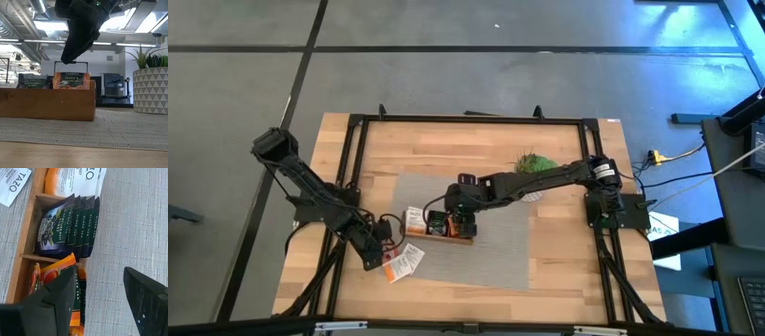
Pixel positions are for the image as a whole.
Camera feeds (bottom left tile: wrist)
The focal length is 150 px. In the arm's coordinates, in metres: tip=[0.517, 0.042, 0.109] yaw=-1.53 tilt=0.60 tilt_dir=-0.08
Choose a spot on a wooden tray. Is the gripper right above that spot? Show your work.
Wooden tray: pixel (25, 238)
Where the gripper would land: (84, 282)
Gap right in the picture ≈ -0.073 m
Gap up in the picture ≈ 0.049 m
Picture right, in the arm's axes = (cos(yaw), sin(yaw)) = (cos(-1.53), sin(-1.53)) = (0.041, -0.999)
Picture up, in the arm's axes = (-sin(yaw), cos(yaw)) = (0.999, 0.041)
Move = gap right · picture right + gap up · picture up = -0.073 · (0.041, -0.999) + 0.049 · (0.999, 0.041) = (0.046, 0.075) m
Goal = tip + move = (0.517, 0.042) + (0.046, 0.075) = (0.563, 0.117) m
Length of the move = √(0.046² + 0.075²) = 0.088 m
Lined up (within 0.02 m)? 0.088 ≥ 0.02, so no
